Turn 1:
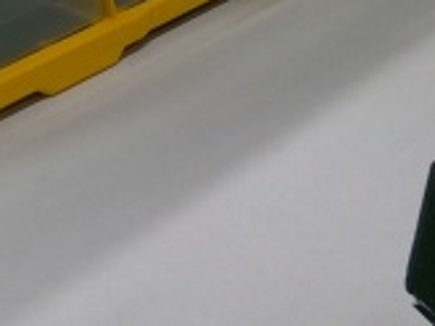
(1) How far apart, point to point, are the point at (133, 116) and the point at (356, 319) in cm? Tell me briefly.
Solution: 16.1 centimeters
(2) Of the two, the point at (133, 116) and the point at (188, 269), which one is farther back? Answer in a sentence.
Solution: It's the point at (133, 116).
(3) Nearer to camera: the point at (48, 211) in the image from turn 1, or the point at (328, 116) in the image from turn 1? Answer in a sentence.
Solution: The closer one is the point at (48, 211) in the image from turn 1.
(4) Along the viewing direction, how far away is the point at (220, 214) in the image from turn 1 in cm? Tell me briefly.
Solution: Around 23.8 centimeters.
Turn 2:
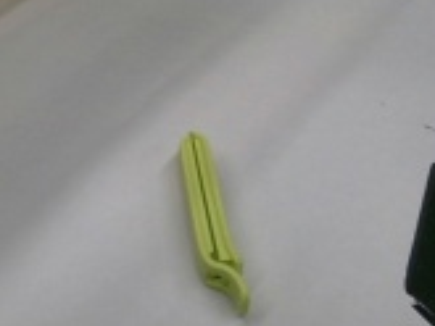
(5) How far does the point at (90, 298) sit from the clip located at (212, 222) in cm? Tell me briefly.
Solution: Estimated: 4.5 centimeters.
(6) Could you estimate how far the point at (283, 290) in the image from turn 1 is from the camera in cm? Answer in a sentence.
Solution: That's 20.4 centimeters.
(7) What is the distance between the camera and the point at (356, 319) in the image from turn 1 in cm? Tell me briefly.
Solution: Maybe 19.4 centimeters.
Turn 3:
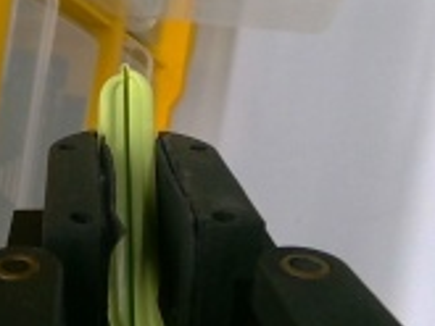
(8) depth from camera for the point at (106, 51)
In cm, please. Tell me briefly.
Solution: Roughly 22.9 centimeters from the viewpoint.
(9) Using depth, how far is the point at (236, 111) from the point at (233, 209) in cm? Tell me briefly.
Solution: Around 26.2 centimeters.
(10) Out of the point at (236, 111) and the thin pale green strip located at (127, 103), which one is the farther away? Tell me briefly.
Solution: the point at (236, 111)
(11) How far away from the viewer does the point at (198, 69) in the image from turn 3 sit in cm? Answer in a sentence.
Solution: That's 34.6 centimeters.
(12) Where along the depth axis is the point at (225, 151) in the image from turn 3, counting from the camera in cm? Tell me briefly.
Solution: 34.4 centimeters, roughly.
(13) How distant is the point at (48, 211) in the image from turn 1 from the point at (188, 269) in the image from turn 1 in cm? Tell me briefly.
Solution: About 7.4 centimeters apart.
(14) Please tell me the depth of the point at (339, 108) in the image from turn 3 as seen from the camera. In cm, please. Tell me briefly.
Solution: Approximately 33.7 centimeters.
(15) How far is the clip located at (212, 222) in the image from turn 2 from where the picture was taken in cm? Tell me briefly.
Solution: Roughly 18.2 centimeters from the viewpoint.
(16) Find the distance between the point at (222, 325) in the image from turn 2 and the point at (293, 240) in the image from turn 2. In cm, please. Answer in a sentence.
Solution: The distance is about 3.8 centimeters.
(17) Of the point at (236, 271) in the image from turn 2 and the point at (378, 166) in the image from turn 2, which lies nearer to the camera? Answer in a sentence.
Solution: The point at (236, 271) in the image from turn 2 is closer.
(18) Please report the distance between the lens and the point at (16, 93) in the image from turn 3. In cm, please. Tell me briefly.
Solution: About 15.2 centimeters.
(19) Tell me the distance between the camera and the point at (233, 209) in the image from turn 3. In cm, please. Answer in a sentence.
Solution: Its depth is about 8.5 centimeters.
